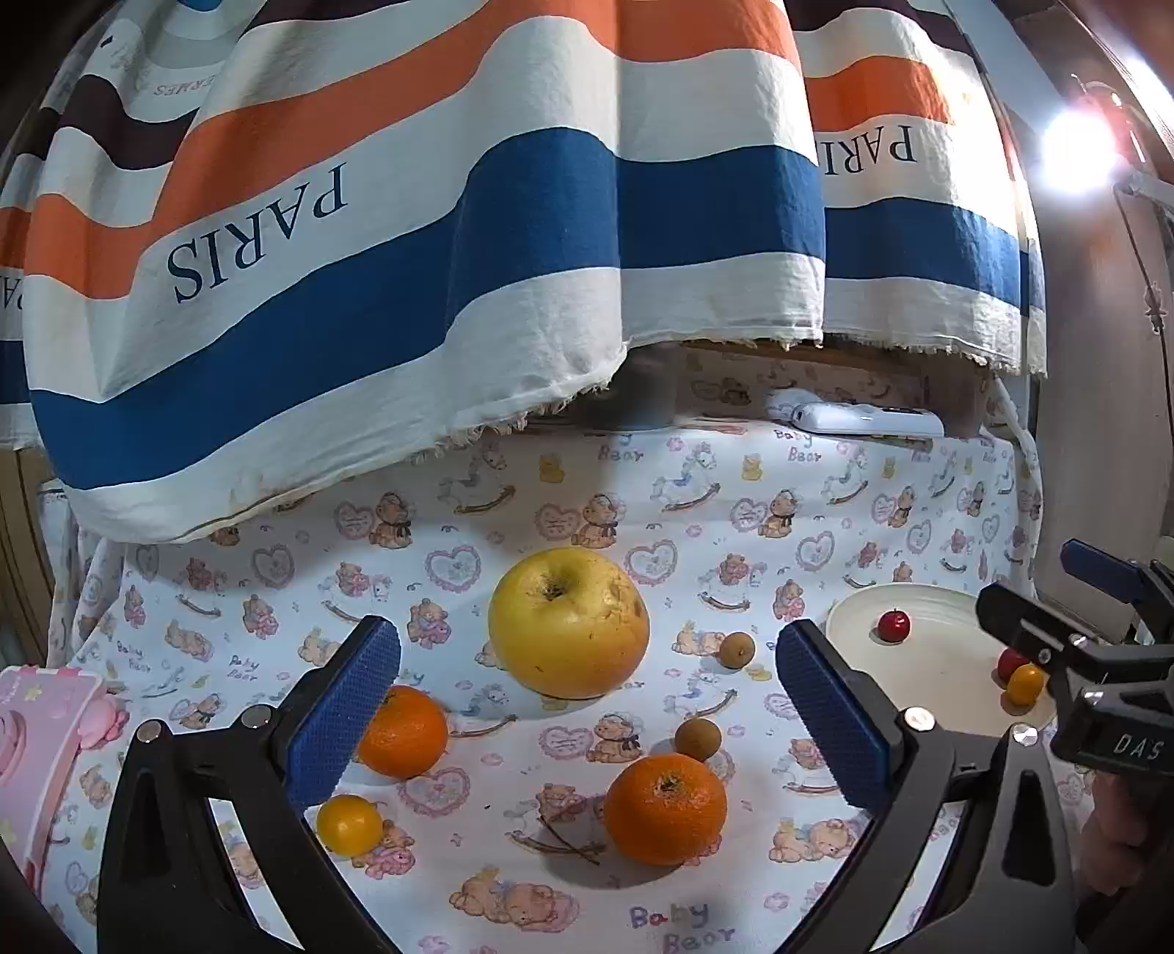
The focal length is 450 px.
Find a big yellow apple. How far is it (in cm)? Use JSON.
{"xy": [569, 624], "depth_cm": 21.5}
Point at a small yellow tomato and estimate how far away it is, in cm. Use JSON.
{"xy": [349, 824], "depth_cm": 12.6}
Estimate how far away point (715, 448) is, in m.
0.28
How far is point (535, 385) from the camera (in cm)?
16.2
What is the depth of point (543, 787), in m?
0.18
